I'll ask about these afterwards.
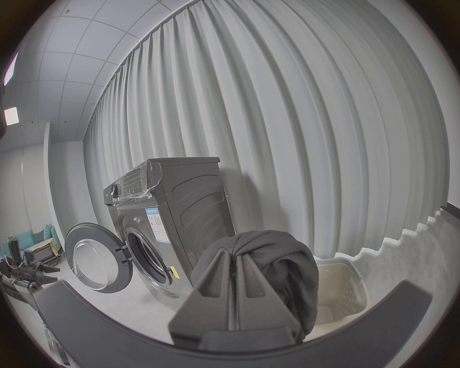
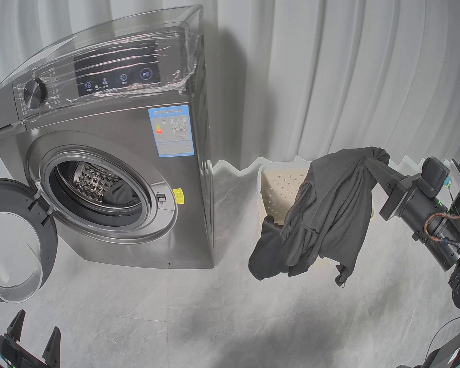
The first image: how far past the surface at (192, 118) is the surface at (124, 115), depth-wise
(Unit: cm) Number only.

29

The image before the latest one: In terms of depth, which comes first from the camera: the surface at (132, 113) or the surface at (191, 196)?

surface at (191, 196)

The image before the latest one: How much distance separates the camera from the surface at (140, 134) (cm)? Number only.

104

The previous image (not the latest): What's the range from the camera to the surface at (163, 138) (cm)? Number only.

100

